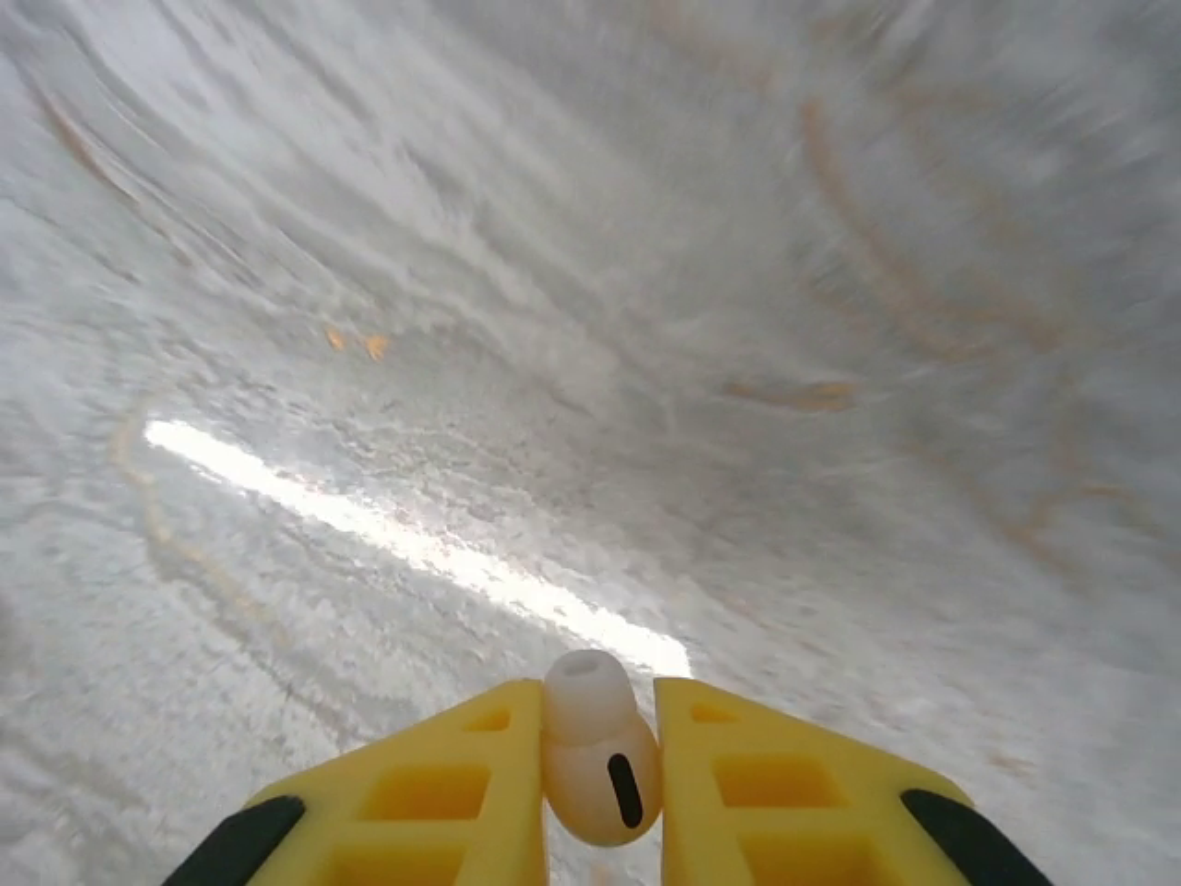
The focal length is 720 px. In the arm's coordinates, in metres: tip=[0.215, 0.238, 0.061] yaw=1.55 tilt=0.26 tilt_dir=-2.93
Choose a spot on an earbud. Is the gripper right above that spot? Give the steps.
Earbud: at (600, 755)
Spot straight below the gripper: (601, 716)
Gap right in the image ≈ 0.000 m
Gap up in the image ≈ 0.001 m
Image right, in the arm's axes = (cos(yaw), sin(yaw)) = (cos(1.55), sin(1.55)) = (0.021, 1.000)
Image up, in the arm's axes = (-sin(yaw), cos(yaw)) = (-1.000, 0.021)
Move = gap right × image right + gap up × image up = 0.000 × (0.021, 1.000) + 0.001 × (-1.000, 0.021) = (-0.001, 0.000) m
New position = tip + move = (0.215, 0.238) + (-0.001, 0.000) = (0.214, 0.238) m
Length of the move = √((-0.001)² + 0.000²) = 0.001 m
Lined up (within 0.02 m)? 0.001 < 0.02, so yes
